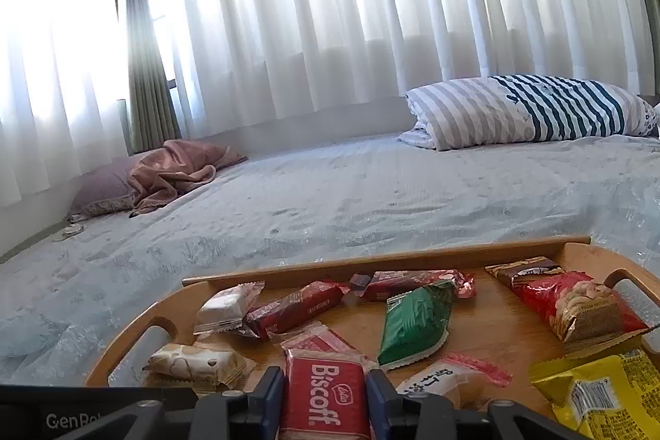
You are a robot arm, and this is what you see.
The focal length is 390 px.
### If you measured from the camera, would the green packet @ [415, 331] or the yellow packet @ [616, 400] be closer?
the yellow packet

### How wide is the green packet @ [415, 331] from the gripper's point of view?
1.6 inches

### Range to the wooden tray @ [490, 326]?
9.3 inches

